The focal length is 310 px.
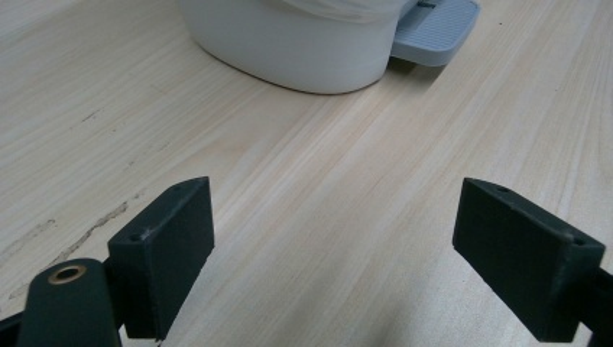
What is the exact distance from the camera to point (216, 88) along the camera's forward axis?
21.7 cm

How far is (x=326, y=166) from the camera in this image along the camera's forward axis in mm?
175

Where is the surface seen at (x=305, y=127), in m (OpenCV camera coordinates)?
(-0.001, -0.028, 0.192)

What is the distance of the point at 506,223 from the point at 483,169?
100 millimetres

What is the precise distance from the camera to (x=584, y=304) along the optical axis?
0.065 m

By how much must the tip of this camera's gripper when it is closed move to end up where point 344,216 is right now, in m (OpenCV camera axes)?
(0.009, 0.014, 0.043)

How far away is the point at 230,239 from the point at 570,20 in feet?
0.980

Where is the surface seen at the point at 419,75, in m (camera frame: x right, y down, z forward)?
(0.078, -0.067, 0.214)

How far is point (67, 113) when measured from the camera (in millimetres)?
210

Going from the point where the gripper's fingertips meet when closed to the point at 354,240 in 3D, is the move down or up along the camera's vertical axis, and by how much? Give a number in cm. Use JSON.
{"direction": "down", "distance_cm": 2.4}

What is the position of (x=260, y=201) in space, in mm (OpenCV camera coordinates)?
(-24, 15, 164)

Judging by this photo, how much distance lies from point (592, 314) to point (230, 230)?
13.3cm

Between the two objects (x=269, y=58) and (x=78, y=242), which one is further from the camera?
(x=269, y=58)

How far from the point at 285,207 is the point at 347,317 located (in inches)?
2.35

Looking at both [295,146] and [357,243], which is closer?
[357,243]

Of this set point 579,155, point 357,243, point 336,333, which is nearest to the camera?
point 336,333

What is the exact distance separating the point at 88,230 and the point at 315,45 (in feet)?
0.504

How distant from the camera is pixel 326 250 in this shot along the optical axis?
147 mm

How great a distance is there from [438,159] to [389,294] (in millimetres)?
80

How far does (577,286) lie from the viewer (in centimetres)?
6.5

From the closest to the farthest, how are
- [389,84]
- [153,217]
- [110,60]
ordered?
1. [153,217]
2. [389,84]
3. [110,60]

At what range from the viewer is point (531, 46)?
22.7cm

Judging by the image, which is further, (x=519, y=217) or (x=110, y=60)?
(x=110, y=60)

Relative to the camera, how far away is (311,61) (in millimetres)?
183

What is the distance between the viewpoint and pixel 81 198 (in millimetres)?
170

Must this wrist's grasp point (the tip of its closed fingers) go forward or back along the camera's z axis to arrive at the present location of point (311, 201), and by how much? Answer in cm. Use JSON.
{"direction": "forward", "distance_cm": 4.9}

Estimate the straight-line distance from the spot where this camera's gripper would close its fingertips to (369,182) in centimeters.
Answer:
5.9
